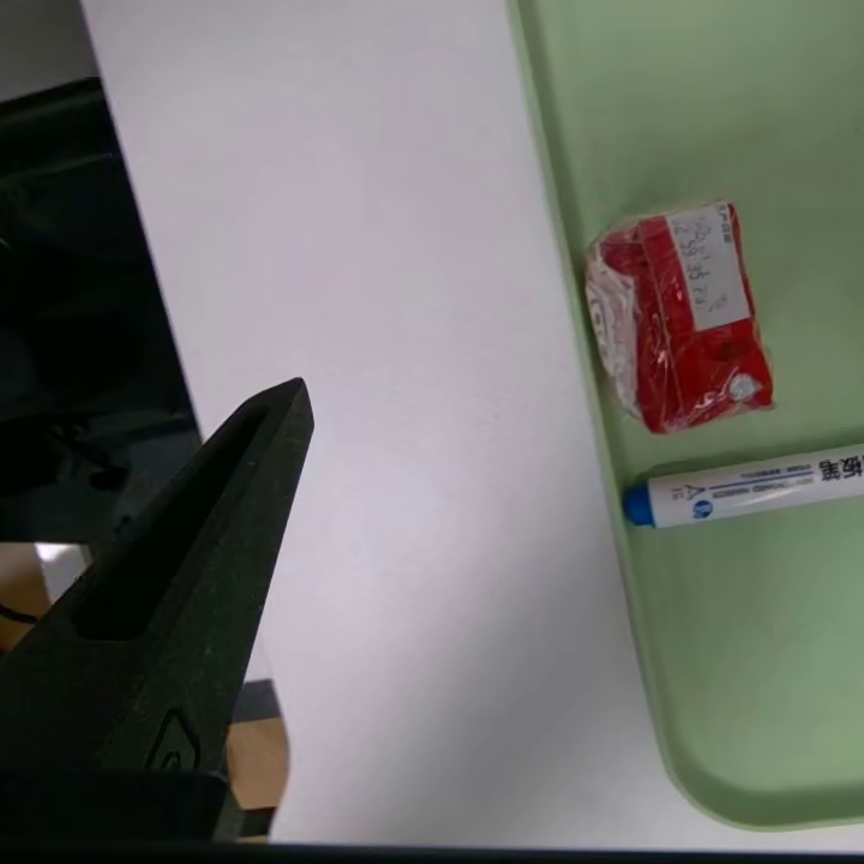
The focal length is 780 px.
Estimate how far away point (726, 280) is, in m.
0.16
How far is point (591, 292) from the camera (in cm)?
21.5
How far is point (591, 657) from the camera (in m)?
0.28
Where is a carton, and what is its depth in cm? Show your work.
Location: (678, 318)
Endpoints: (652, 214), (697, 426)
Size in pixels = √((697 − 652)² + (426 − 214)²) = 217 px
Real size ≈ 4.5 cm
Depth = focal length × real size / size in pixels = 780 × 4.5 / 217 = 16.2 cm
